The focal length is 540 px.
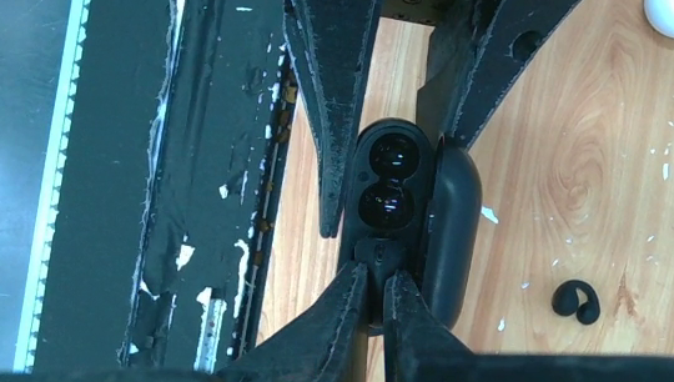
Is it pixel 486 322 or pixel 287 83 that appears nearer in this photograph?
pixel 486 322

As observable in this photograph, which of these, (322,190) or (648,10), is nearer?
(322,190)

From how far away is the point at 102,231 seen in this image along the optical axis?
12.86 inches

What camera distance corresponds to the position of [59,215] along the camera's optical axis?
1.086 ft

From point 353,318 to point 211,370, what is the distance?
245 millimetres

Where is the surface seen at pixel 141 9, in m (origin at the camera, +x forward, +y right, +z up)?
(0.324, -0.110, 0.103)

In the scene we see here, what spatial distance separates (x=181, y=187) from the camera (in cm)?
32.1

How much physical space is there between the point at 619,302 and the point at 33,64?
1.193ft

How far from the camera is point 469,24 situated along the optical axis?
0.472ft

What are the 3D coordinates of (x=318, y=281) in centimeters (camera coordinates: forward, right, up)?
(30.9, -0.9, -5.2)

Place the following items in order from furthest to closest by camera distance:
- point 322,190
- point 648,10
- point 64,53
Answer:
1. point 64,53
2. point 648,10
3. point 322,190

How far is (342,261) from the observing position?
6.32 inches

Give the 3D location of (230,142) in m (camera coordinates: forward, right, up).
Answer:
(0.318, -0.060, 0.027)

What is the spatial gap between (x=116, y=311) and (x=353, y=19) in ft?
0.85

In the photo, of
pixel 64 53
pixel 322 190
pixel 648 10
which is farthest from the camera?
pixel 64 53

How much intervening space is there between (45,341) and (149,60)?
17.6cm

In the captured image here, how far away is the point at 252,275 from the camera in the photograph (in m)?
0.32

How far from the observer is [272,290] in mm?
313

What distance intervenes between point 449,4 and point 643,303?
8.34 inches

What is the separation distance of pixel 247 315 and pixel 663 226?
24.1 cm

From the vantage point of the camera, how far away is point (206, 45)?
32.0 cm

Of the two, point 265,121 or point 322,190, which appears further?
point 265,121

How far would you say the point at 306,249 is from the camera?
0.31 m
